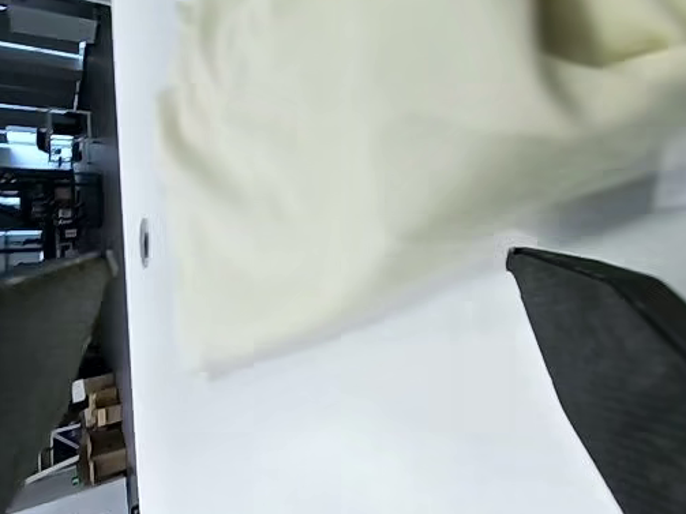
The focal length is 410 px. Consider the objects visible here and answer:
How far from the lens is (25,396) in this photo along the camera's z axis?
7.0 cm

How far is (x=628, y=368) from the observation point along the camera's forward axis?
0.062 m

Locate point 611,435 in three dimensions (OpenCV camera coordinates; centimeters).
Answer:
(4.3, 2.9, 6.7)

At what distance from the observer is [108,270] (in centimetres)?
9.6

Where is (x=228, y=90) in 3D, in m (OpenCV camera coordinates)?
(-0.073, -0.106, 0.262)

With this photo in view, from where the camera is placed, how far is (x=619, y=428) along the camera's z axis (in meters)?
0.065

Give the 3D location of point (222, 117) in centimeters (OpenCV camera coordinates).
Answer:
(-7.8, -9.1, 26.7)

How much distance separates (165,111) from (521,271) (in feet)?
1.147

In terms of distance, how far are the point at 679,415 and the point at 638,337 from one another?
0.011 m

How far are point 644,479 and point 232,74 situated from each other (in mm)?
270

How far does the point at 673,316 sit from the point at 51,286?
0.335ft

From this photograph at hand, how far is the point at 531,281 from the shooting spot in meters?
0.090

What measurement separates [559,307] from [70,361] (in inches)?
3.81

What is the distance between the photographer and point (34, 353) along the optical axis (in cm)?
7.2

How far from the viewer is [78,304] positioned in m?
0.085

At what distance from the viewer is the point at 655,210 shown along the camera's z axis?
9.6cm

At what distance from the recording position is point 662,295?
63 mm

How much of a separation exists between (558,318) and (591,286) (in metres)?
0.013
